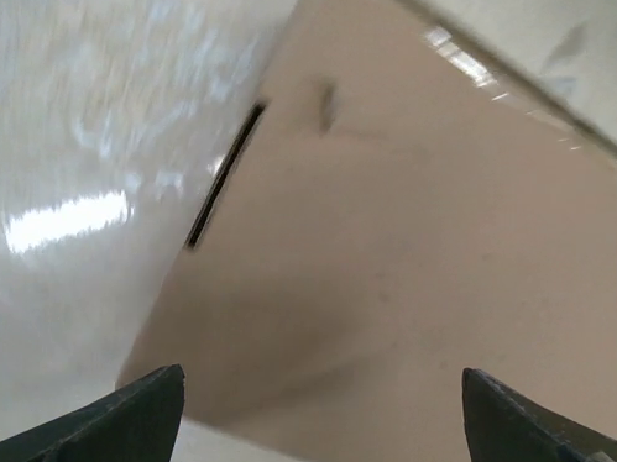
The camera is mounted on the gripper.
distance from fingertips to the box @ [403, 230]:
77 mm
